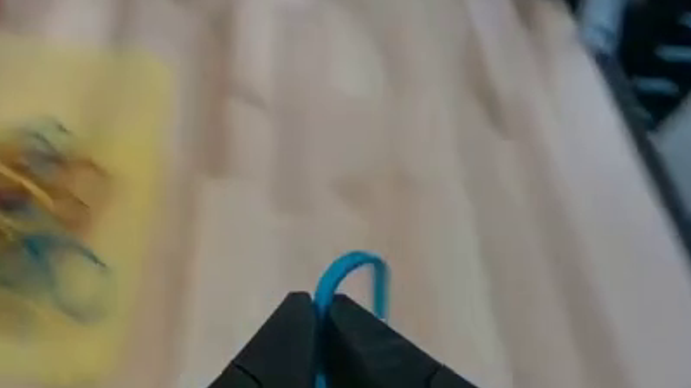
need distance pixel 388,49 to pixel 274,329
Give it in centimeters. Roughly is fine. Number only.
41

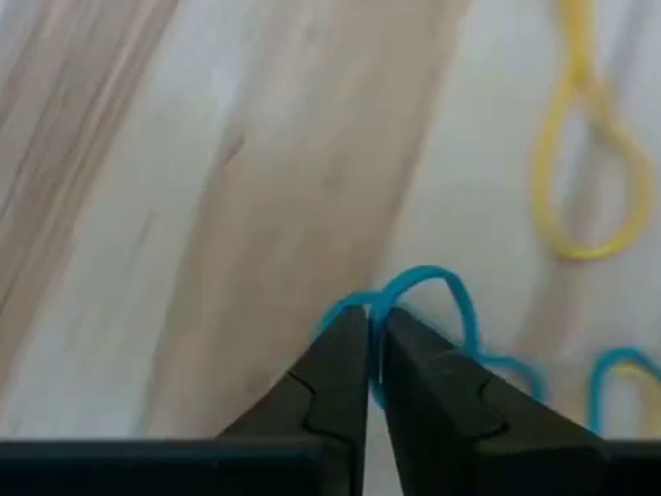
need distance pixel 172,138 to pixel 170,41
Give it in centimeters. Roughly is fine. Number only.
2

